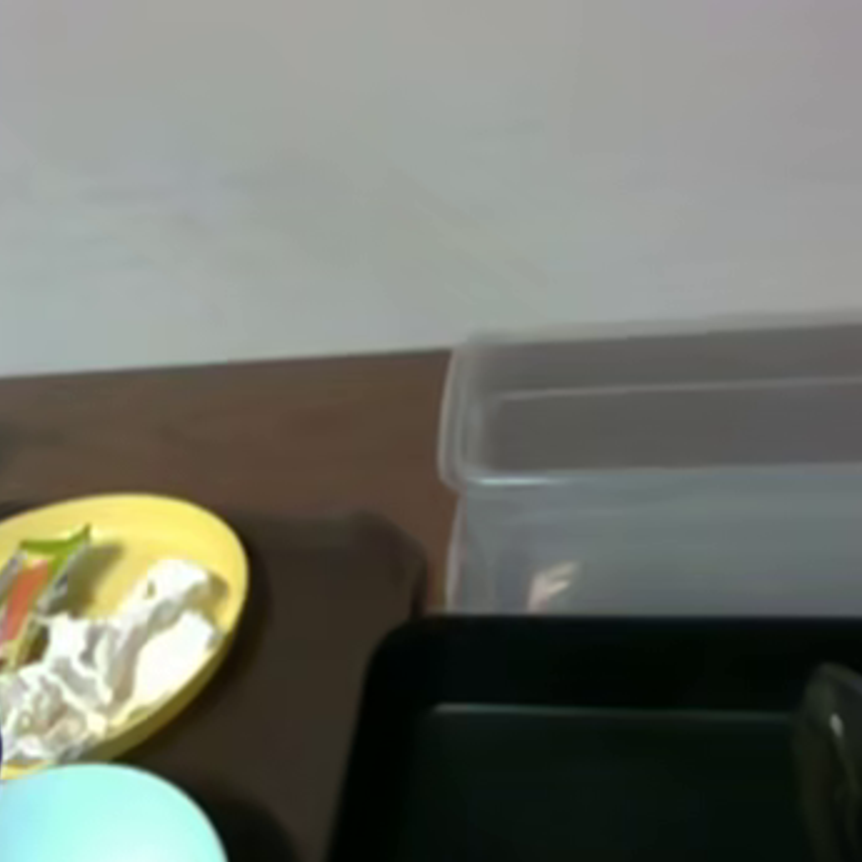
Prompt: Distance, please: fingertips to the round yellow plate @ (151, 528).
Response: About 0.359 m.

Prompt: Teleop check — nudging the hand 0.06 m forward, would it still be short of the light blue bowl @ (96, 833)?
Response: Yes

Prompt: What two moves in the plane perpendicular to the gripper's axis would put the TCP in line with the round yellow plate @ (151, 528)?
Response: The gripper should go 0.124 m left and 0.148 m down.

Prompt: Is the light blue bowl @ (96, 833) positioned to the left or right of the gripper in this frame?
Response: Looks like left.

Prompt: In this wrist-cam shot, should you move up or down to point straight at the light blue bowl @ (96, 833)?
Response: I'd say down.

